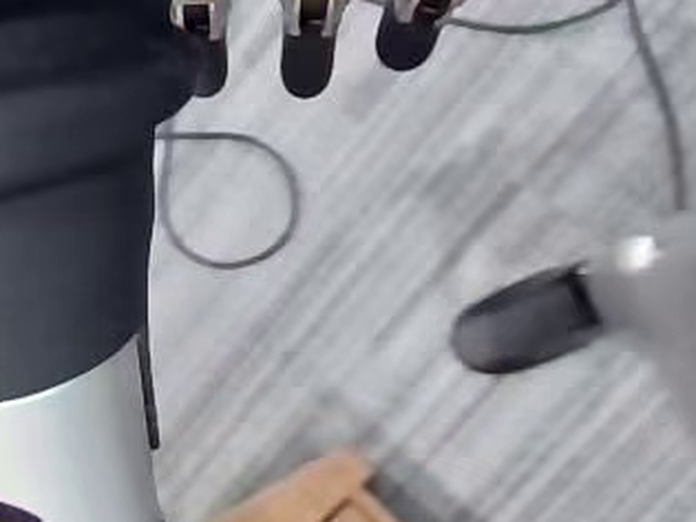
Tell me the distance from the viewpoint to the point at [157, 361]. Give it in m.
0.665

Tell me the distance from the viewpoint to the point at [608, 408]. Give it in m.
0.597

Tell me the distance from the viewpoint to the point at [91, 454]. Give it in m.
0.059

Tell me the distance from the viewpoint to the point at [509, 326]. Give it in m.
0.588

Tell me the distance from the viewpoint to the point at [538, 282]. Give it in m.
0.595

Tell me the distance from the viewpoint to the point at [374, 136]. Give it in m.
0.649

